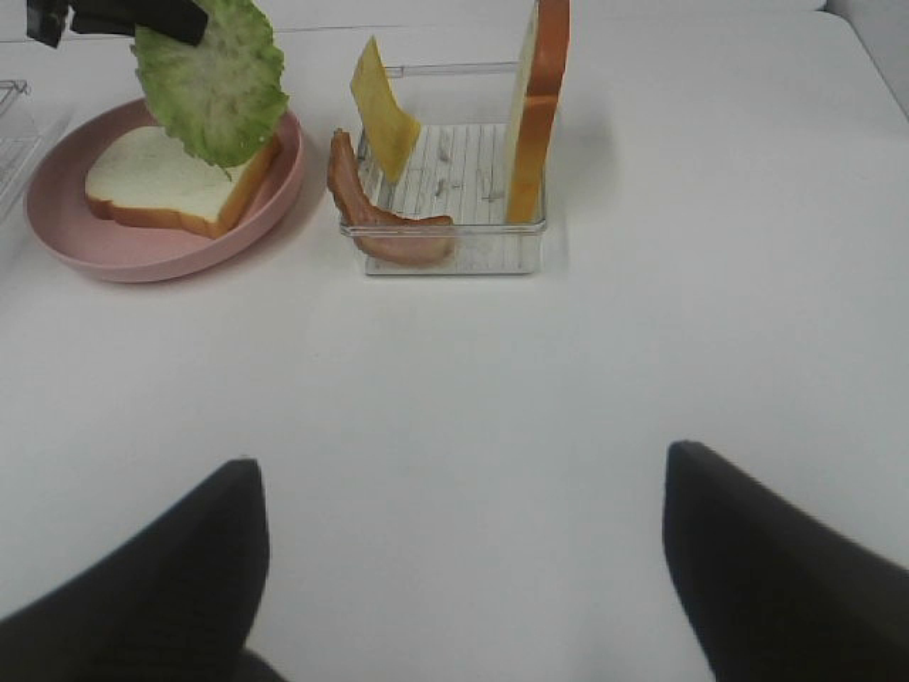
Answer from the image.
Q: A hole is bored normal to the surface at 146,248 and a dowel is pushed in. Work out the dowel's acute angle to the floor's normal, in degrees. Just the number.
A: 0
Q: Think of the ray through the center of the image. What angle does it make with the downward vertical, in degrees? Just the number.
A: 38
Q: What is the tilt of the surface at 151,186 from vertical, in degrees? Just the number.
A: 88
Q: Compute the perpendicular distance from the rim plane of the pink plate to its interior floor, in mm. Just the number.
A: 22
